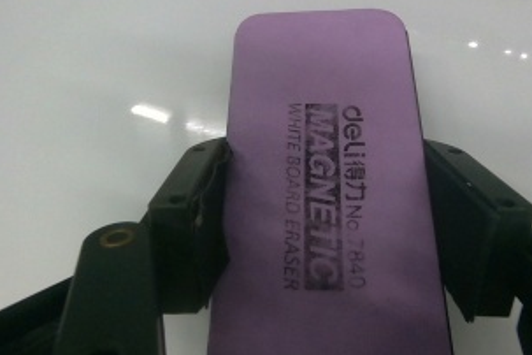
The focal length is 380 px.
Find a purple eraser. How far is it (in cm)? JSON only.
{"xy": [329, 294], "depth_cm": 7.6}
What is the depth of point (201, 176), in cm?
7.6
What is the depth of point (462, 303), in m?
0.075
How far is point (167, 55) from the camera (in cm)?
14.7
